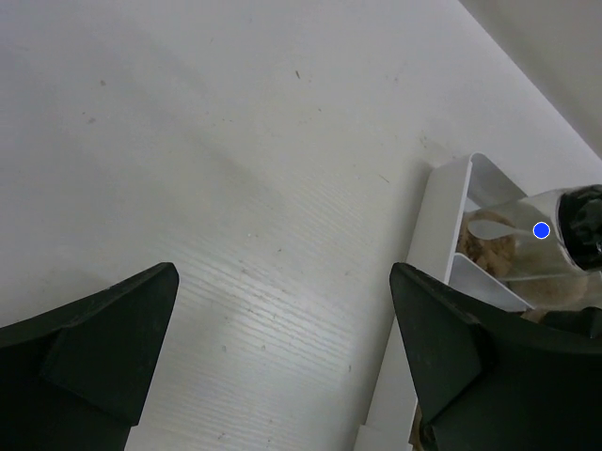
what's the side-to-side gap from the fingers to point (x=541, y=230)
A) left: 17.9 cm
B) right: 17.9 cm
B
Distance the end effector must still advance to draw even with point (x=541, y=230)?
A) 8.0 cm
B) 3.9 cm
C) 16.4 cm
A
